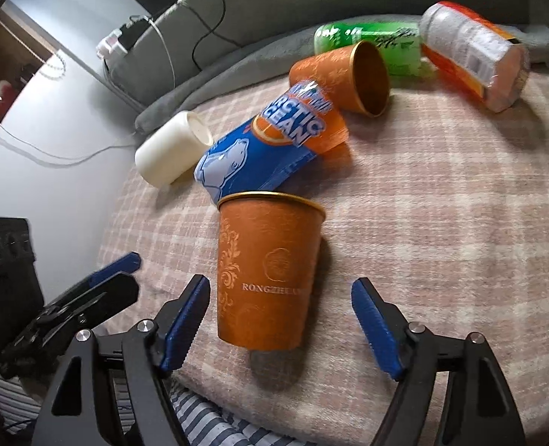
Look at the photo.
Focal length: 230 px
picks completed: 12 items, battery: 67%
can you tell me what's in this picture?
a robot gripper is reaching over a table with a checked cloth, where a copper-coloured cup stands upright and another cup, a blue packet, a white cup-like object and a couple of containers lie behind it.
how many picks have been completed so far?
12 items have been picked so far.
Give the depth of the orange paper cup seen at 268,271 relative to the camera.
about 11.7 centimetres
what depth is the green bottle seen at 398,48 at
about 15.2 centimetres
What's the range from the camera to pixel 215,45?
about 30.4 centimetres
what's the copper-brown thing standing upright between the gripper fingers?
it's a cup with a decorative pattern on its side.
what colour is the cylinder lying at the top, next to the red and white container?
it's green.
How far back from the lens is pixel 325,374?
about 12.8 centimetres
